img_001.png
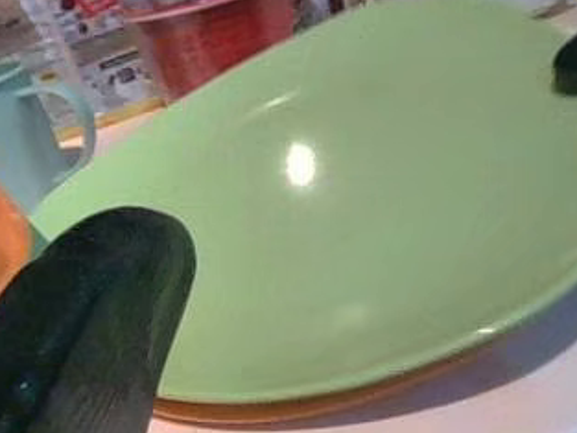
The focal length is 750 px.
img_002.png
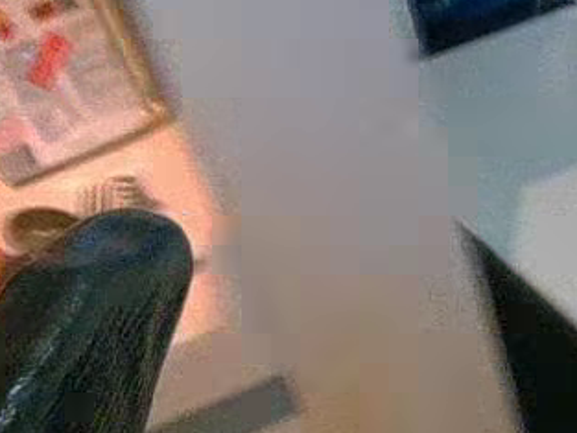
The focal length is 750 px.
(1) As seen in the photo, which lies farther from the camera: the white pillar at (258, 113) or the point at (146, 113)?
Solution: The point at (146, 113)
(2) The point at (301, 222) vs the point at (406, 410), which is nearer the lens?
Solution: The point at (301, 222)
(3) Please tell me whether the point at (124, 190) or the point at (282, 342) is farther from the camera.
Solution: The point at (124, 190)
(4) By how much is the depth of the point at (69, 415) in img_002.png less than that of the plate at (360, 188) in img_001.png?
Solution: 20.8 centimeters
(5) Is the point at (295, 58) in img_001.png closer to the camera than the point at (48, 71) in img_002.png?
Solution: Yes
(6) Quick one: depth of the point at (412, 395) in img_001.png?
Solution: 21.4 centimeters
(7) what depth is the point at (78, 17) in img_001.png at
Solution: 53.3 centimeters
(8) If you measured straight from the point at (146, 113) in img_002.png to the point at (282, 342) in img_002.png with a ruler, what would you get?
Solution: 33.6 centimeters
